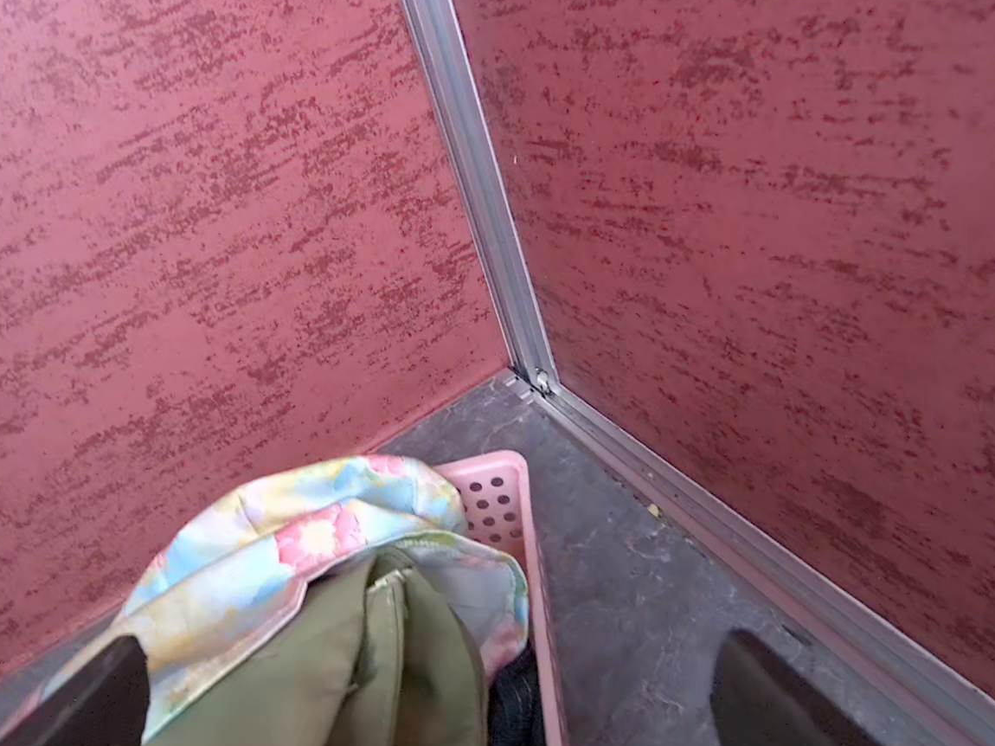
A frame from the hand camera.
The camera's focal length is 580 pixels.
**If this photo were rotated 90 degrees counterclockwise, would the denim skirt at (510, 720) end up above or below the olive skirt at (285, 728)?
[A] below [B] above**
B

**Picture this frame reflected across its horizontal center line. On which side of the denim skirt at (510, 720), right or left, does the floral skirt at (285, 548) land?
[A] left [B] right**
A

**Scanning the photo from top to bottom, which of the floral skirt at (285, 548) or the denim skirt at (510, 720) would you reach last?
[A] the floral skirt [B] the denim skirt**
B

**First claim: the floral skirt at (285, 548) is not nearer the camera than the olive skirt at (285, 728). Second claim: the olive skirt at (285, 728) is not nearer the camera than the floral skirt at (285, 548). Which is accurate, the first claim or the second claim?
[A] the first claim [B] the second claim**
A

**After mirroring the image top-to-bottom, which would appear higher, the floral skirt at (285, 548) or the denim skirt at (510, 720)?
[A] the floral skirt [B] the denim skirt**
B

